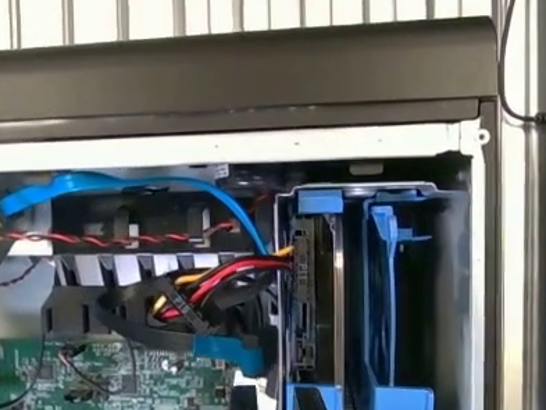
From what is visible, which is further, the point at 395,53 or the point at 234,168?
the point at 234,168

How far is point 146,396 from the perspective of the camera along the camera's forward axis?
0.35m

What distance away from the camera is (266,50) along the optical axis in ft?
0.65

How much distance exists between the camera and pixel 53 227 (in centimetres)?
27.3

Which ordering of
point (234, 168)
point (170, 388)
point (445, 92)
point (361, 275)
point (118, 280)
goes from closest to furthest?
point (445, 92) → point (234, 168) → point (361, 275) → point (118, 280) → point (170, 388)

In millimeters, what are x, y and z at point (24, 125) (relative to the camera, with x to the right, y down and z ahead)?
(-94, -30, 203)

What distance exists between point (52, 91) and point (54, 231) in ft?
0.31

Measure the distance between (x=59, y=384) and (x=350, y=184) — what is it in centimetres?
26.2

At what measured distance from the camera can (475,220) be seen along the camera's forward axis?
193 millimetres

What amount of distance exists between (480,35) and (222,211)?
130 millimetres

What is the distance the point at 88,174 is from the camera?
0.685 ft

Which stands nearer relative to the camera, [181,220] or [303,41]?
[303,41]

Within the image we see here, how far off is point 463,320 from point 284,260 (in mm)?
72

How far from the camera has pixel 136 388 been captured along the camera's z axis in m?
0.35

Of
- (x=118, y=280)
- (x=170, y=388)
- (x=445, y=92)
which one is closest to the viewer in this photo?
(x=445, y=92)

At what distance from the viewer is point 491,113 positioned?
0.19m

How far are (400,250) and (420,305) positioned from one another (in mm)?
25

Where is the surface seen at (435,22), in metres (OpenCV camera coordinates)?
(0.056, -0.062, 0.199)

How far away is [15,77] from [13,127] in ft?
0.06

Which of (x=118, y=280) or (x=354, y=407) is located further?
(x=118, y=280)

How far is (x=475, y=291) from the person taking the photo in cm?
19.4

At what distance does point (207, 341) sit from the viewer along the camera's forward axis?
0.575ft

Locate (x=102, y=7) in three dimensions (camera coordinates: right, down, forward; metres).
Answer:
(-0.119, -0.137, 0.385)
